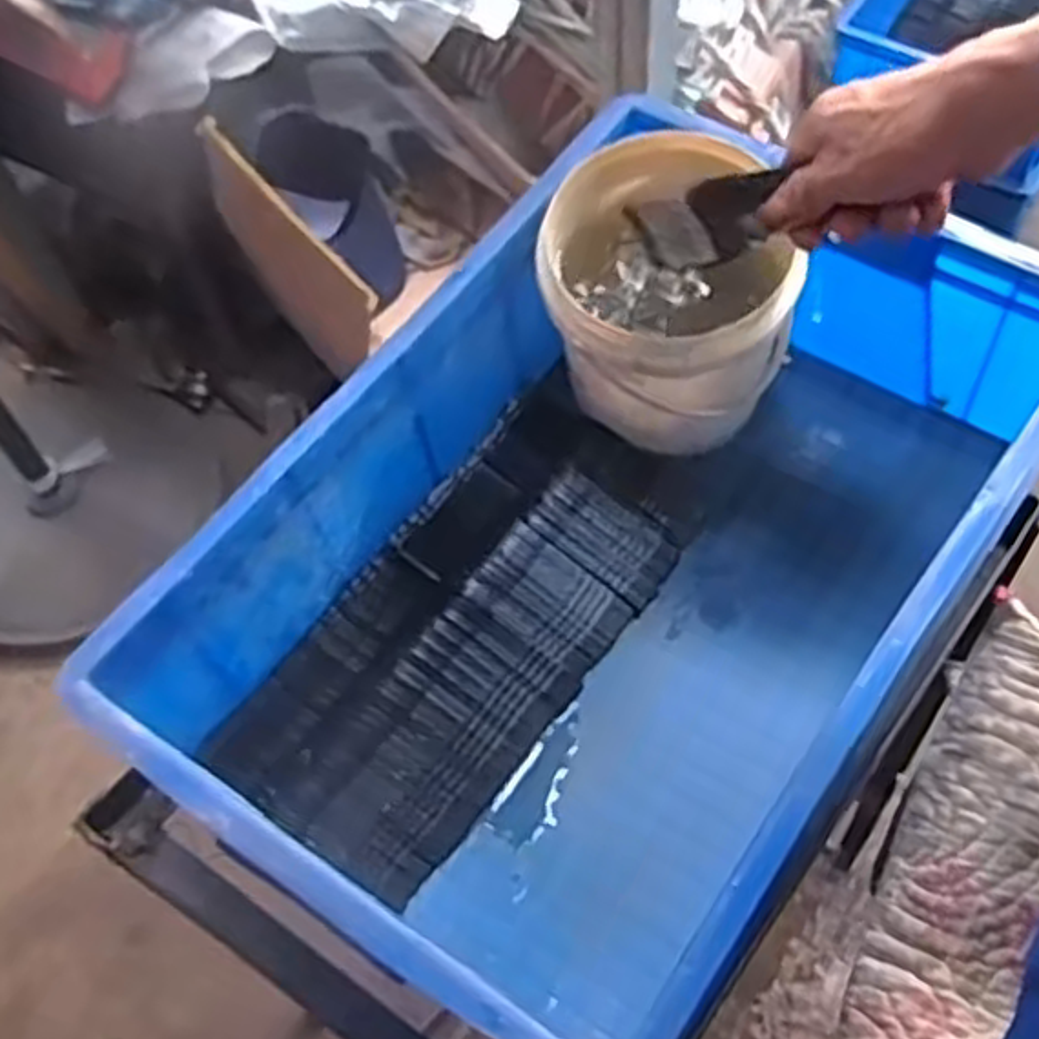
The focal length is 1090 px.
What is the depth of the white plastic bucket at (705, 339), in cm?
69.2
